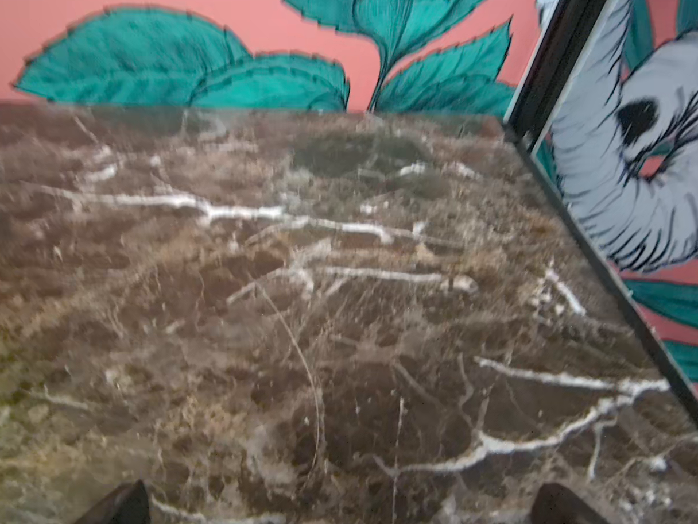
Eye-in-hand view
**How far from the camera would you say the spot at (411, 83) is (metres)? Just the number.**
0.427

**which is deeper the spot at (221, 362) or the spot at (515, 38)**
spot at (515, 38)

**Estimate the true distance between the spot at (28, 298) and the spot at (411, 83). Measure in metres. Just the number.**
0.383

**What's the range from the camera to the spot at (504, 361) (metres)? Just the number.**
0.228

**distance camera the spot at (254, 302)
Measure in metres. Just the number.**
0.234

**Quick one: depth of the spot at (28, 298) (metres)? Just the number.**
0.219

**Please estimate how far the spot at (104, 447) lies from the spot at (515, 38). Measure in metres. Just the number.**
0.474

